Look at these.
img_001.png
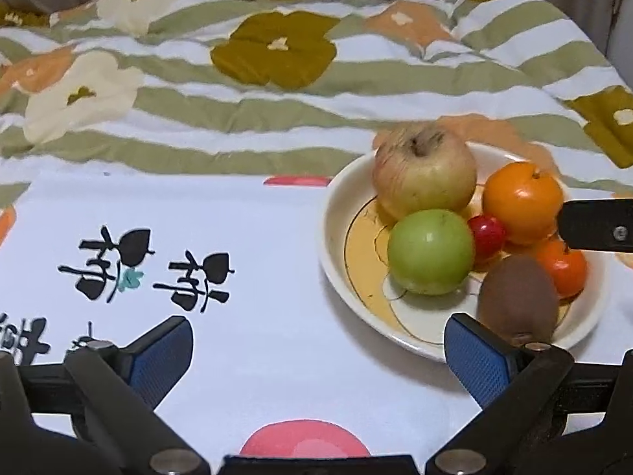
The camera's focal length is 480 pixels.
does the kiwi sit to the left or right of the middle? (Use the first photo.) right
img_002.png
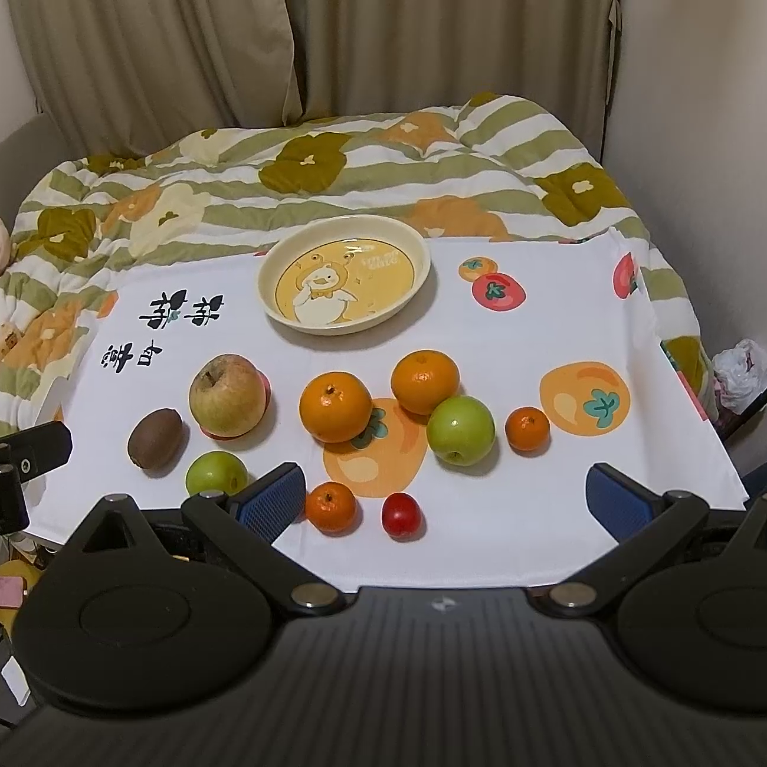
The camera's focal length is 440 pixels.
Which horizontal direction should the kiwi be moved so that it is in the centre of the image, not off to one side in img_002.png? right
